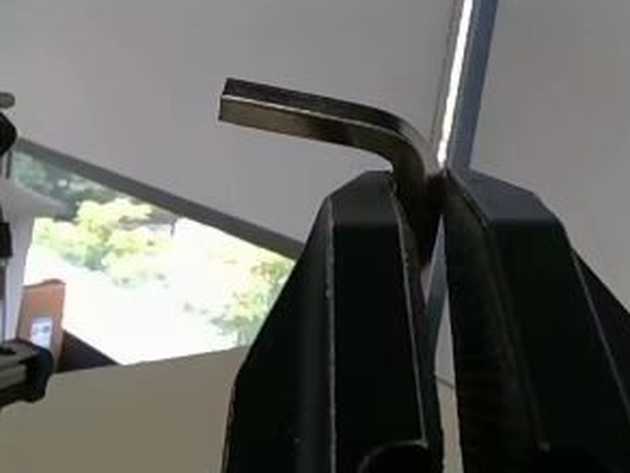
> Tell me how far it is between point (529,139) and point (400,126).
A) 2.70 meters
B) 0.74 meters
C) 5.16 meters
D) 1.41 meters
B
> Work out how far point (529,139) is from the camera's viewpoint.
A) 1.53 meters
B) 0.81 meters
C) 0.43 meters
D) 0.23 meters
B
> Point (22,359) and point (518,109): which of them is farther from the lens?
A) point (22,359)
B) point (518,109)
B
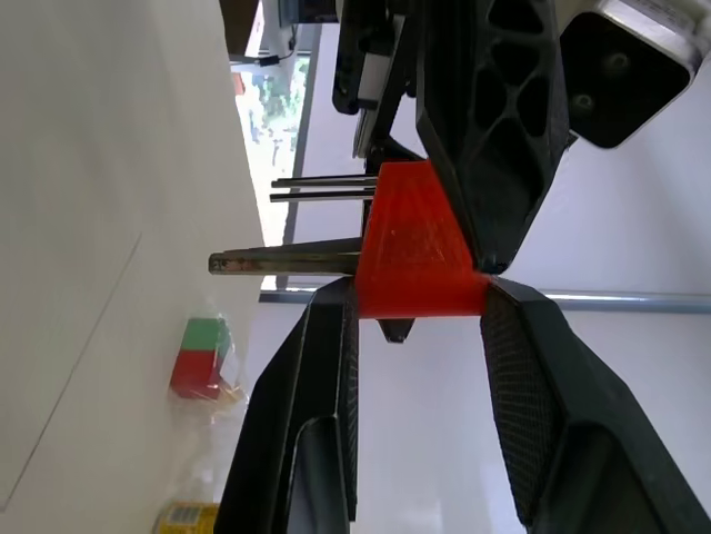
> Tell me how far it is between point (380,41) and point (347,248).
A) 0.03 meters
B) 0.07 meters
B
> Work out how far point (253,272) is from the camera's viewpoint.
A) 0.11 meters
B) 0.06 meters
A
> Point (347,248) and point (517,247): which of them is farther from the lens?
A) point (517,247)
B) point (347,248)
B
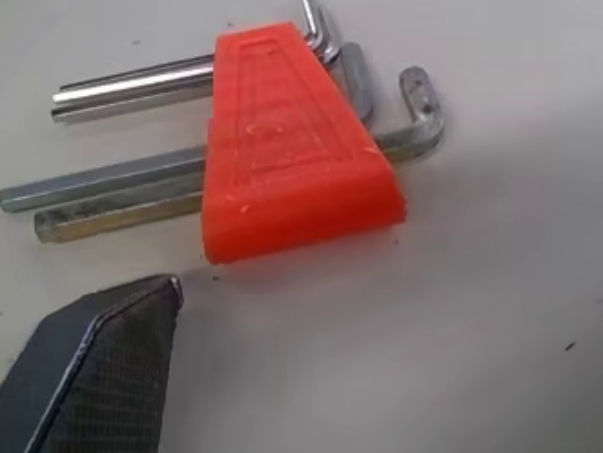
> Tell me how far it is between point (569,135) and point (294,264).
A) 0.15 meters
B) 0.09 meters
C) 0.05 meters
C
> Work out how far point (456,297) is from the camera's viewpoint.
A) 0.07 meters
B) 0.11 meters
B
